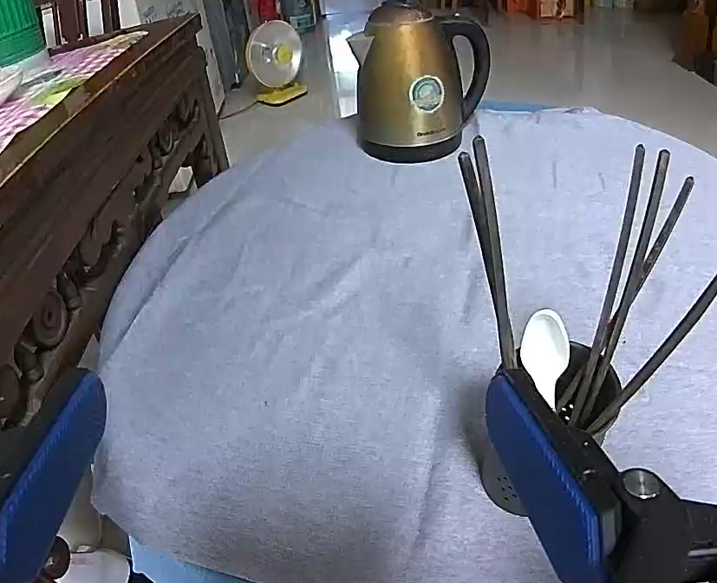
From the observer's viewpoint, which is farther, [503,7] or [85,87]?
[503,7]

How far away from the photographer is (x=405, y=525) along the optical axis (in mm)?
347

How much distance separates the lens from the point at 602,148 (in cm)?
72.6

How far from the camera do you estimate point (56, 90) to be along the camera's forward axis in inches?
22.40

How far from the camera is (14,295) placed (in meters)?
0.390

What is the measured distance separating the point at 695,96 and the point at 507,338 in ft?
9.558

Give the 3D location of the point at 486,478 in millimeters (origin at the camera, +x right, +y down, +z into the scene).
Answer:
(95, 136, 362)

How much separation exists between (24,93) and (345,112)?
6.614ft

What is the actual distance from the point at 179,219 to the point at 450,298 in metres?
0.382

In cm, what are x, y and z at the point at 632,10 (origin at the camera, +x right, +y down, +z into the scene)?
(257.1, -239.8, 385.8)

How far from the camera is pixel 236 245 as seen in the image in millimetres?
625

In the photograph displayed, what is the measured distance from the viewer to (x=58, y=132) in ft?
1.485

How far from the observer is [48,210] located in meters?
0.447

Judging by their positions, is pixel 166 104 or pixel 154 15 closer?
pixel 166 104

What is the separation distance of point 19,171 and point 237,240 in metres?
0.287

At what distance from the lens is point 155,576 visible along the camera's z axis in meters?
0.350

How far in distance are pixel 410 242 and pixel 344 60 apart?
2930mm

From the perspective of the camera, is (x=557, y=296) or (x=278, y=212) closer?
(x=557, y=296)

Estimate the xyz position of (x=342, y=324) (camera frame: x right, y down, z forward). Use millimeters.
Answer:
(-15, 32, 508)

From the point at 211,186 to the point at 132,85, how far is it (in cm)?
19.2

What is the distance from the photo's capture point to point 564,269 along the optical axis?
53.6 centimetres

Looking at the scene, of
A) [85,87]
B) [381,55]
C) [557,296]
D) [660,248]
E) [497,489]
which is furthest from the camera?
[381,55]

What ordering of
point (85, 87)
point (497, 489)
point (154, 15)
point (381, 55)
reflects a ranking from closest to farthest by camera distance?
1. point (497, 489)
2. point (85, 87)
3. point (381, 55)
4. point (154, 15)
